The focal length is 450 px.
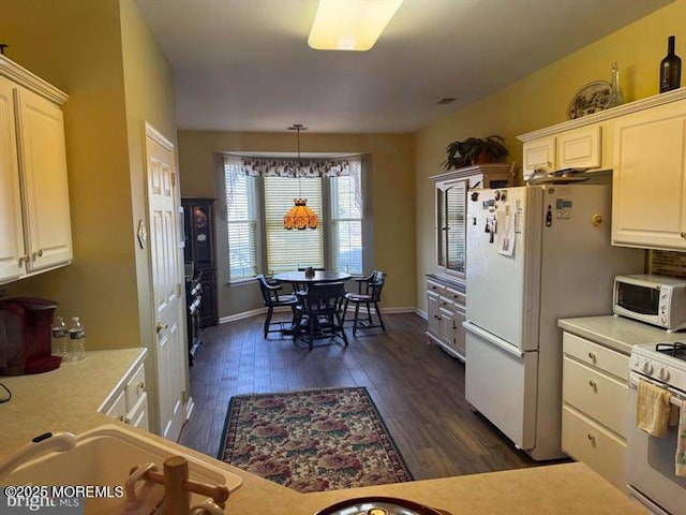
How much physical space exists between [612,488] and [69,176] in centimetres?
249

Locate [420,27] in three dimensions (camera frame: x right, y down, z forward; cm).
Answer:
(50, -147, 291)

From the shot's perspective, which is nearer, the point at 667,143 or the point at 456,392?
the point at 667,143

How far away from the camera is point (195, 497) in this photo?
0.95 m

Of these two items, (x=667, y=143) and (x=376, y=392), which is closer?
(x=667, y=143)

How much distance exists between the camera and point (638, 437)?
85.4 inches

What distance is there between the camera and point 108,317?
232cm

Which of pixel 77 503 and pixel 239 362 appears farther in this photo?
pixel 239 362

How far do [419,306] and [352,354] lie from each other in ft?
7.42

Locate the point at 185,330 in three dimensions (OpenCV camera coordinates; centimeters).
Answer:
(-133, 62, 385)

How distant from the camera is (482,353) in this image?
3.37 metres

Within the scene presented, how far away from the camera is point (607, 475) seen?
2455 mm

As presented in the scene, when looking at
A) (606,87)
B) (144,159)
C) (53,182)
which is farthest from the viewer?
(606,87)

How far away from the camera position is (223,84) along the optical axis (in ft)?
13.4

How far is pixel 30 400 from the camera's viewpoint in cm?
172

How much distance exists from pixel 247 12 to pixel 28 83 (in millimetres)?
1316

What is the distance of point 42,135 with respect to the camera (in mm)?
1969

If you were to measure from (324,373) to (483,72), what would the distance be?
124 inches

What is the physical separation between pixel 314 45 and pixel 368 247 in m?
4.98

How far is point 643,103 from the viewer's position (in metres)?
2.44

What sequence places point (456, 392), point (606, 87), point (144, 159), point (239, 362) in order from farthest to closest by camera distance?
point (239, 362)
point (456, 392)
point (606, 87)
point (144, 159)

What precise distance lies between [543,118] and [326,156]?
12.5ft

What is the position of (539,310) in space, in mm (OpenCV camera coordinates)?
(1216, 328, 2812)
